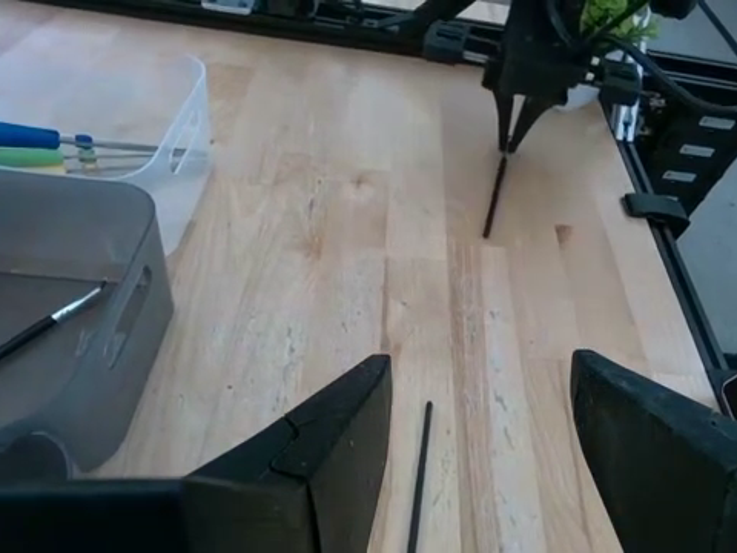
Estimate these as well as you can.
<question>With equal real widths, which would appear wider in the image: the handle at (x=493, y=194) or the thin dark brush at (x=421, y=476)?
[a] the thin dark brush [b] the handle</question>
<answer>[a] the thin dark brush</answer>
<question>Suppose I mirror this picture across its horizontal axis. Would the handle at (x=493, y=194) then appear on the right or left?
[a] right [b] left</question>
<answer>[a] right</answer>
